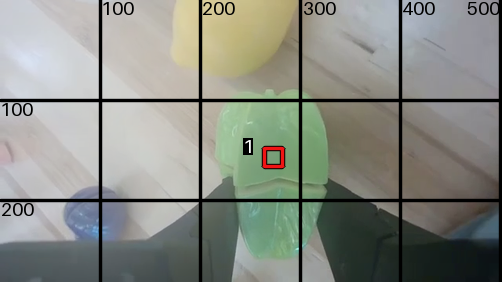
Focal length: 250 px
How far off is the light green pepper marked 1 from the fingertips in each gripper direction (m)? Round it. left by 0.00 meters / up by 0.02 meters / back by 0.01 meters
